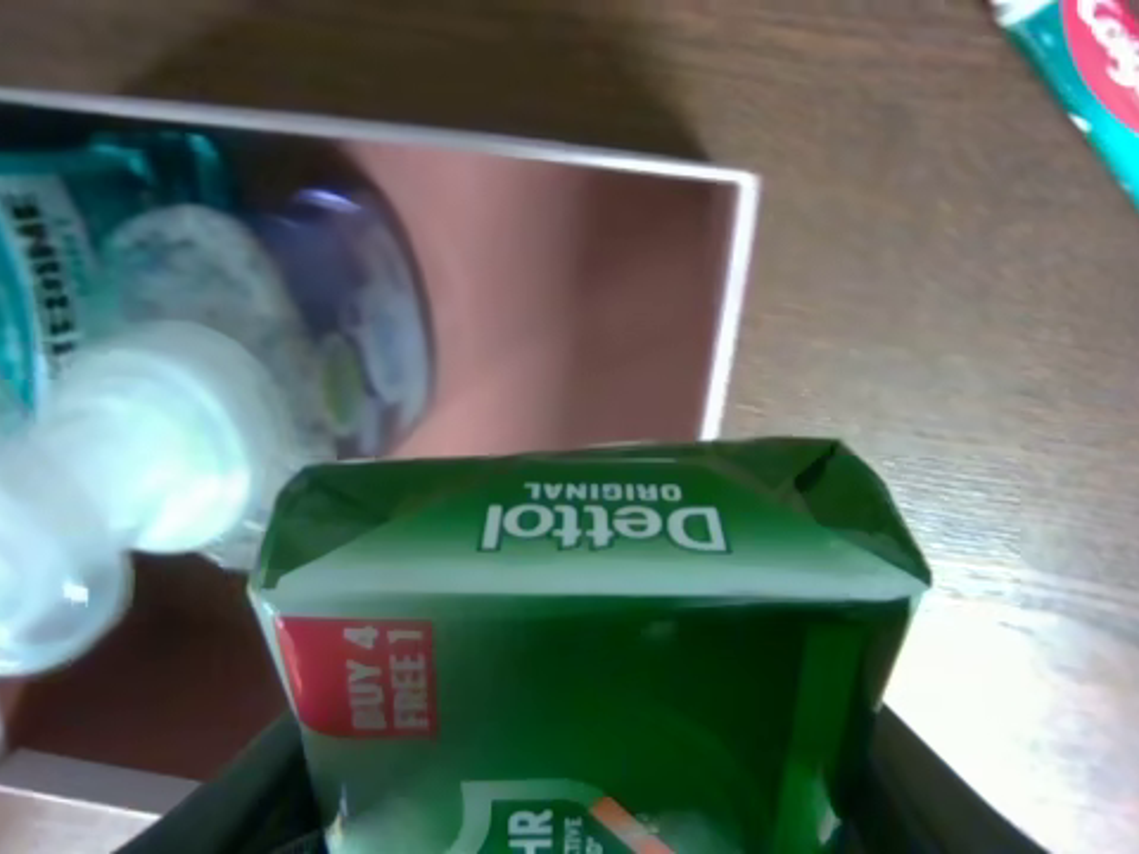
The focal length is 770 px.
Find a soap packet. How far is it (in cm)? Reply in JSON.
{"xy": [582, 632], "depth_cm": 6.2}
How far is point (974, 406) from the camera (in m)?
0.25
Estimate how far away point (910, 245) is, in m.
0.23
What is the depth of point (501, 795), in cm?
7.0
